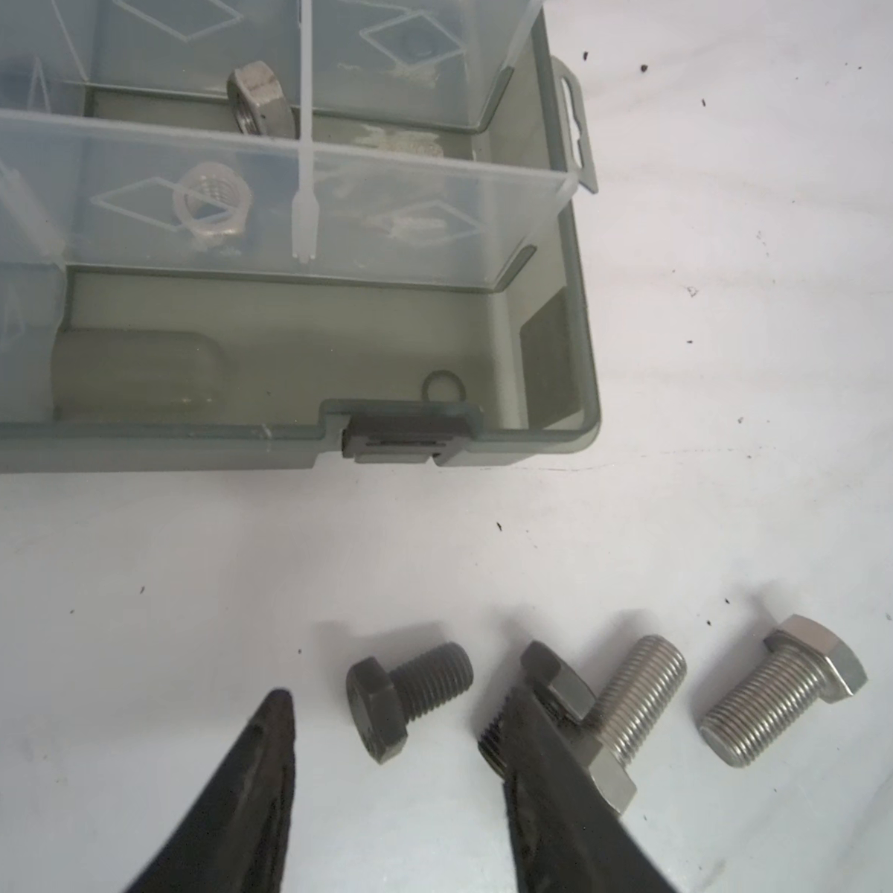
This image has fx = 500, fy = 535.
- If this image were shown on a transparent display and viewed from its back, is the silver screw at (813,671) to the right or left of the black hex screw at (391,696)?
A. left
B. right
- A
- If each half of the frame held a separate inventory, which half's inventory, right or left, would be missing the grey organiser box at (212,367)?
A. right
B. left
- A
- Should someone behind the camera, looking the same way, grab the grey organiser box at (212,367) with their left or right hand to avoid reaching across their body?
A. left
B. right
- A
- If a scanner bar swept this photo starting at its right side, which would it pass over sooner, the silver screw at (813,671) or the black hex screw at (391,696)?
A. the black hex screw
B. the silver screw
- B
